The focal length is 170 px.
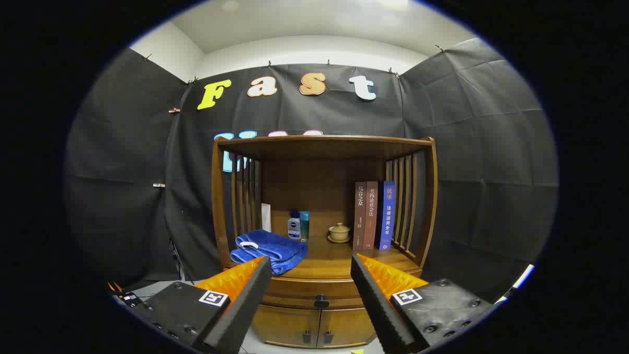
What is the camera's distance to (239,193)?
0.515 metres

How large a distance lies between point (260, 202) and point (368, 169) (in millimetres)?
484

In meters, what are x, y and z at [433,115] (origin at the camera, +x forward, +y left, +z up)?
(0.903, -0.817, 0.500)

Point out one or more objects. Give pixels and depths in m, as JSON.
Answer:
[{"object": "drawer", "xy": [315, 290], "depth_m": 0.341}, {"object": "folded blue towel", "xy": [269, 250], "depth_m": 0.406}, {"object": "teal container", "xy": [305, 225], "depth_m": 0.617}, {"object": "lidded teacup", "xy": [339, 232], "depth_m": 0.597}]

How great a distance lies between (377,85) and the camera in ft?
3.903

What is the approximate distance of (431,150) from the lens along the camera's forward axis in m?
0.365

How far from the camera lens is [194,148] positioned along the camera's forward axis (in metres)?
1.015

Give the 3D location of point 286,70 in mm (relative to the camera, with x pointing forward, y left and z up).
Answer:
(1160, 228, 1034)

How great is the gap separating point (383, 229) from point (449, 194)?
61.8 centimetres

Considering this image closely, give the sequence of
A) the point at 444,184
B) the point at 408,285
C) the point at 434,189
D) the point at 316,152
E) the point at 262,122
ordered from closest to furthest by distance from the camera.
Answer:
the point at 408,285 < the point at 434,189 < the point at 316,152 < the point at 444,184 < the point at 262,122

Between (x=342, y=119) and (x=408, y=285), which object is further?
(x=342, y=119)

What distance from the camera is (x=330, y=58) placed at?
47.51 inches

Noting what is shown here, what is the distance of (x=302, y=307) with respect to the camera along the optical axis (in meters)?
0.330

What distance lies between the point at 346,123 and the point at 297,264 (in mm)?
1051

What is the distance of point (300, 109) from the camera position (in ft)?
3.714

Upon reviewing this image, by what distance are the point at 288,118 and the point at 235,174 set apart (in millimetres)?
787

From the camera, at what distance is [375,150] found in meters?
0.485

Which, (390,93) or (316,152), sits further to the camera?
(390,93)
